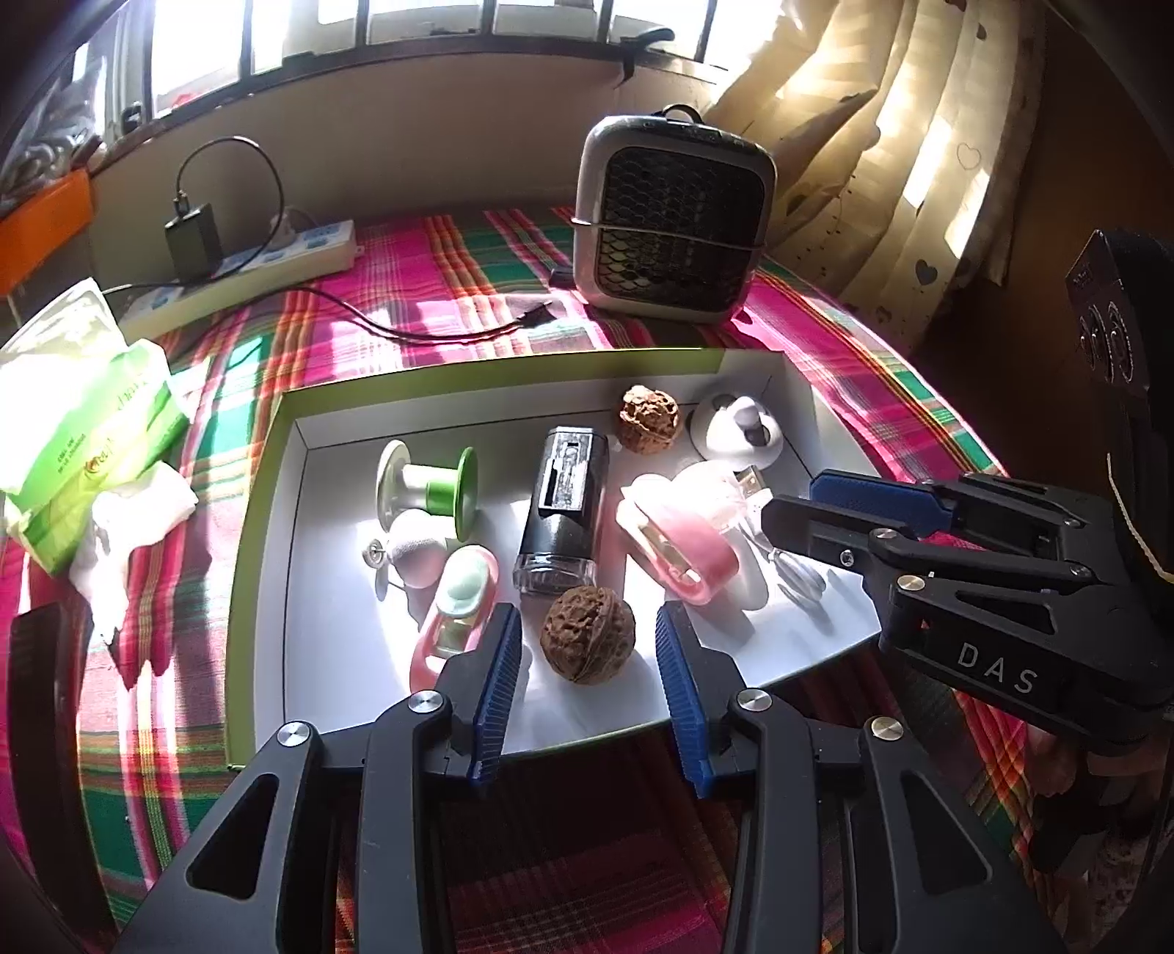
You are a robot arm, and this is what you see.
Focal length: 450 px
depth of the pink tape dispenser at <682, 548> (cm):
14.5
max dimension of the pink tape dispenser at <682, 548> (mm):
47
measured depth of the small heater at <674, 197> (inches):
8.2
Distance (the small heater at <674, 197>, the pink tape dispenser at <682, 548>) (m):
0.197
